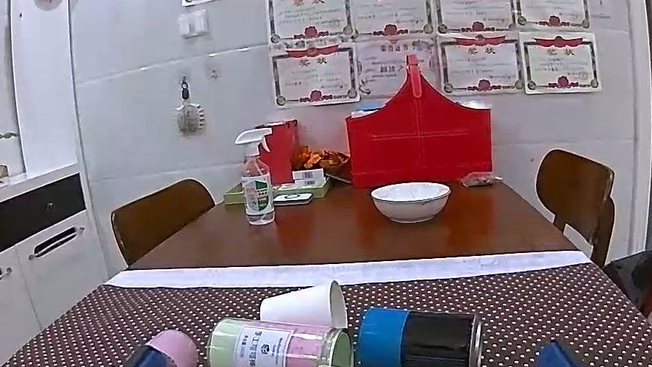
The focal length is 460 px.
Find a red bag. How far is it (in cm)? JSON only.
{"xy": [420, 146], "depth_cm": 125.3}
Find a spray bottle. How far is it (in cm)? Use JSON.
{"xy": [256, 187], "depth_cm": 100.9}
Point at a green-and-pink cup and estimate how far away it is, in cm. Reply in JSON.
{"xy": [277, 356], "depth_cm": 39.6}
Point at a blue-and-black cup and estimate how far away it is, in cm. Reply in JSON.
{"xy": [417, 345], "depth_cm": 40.2}
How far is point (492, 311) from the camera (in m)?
0.542
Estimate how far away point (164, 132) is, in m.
1.521
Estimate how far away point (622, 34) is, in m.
1.283
